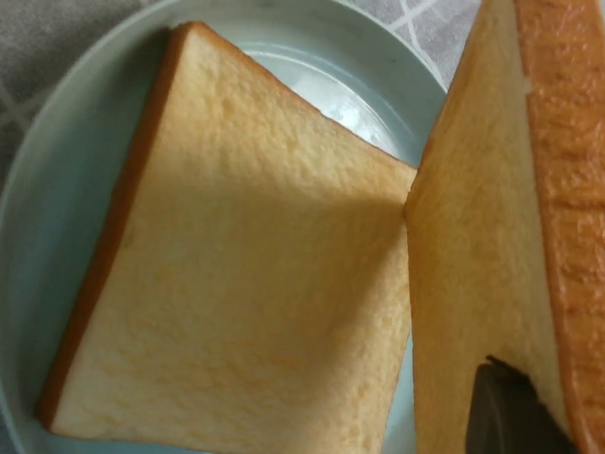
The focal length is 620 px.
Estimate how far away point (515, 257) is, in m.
0.110
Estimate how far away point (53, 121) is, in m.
0.159
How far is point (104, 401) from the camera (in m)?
0.155
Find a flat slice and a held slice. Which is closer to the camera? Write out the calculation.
Flat slice: at (246, 287), depth: about 17.9 cm
Held slice: at (581, 205), depth: about 9.9 cm
Comparison: 9.9 < 17.9
Closer: held slice
